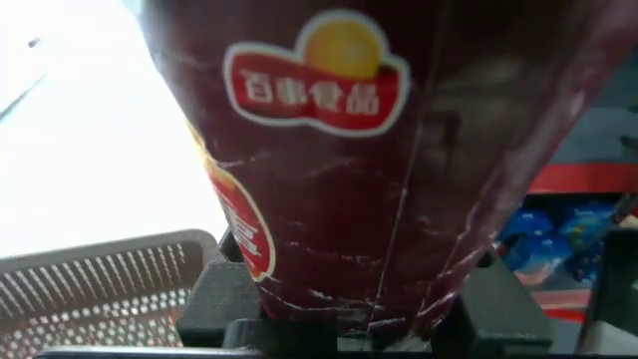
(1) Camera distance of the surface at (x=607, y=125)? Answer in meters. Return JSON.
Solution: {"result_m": 0.463}
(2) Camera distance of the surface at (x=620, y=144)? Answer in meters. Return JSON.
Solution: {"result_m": 0.467}
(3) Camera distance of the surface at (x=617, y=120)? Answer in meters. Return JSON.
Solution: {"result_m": 0.465}
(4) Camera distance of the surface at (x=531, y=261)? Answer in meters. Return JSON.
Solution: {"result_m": 0.685}
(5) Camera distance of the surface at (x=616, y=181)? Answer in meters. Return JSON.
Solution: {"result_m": 0.465}
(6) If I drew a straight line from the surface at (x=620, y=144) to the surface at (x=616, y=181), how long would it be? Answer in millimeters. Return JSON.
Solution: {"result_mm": 55}
